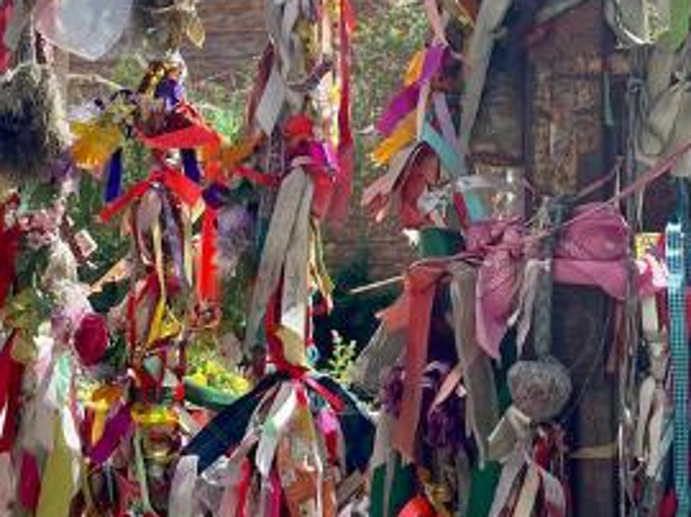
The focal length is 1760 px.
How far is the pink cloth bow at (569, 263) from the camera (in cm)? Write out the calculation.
Endpoints: (476, 341), (647, 277)
True size ~ 18.3 cm
Size in the image = sqrt((647 - 476)**2 + (341 - 277)**2) = 183 px
Distance = focal length * true size / size in the image = 1760 * 18.3 / 183 = 176.0 cm
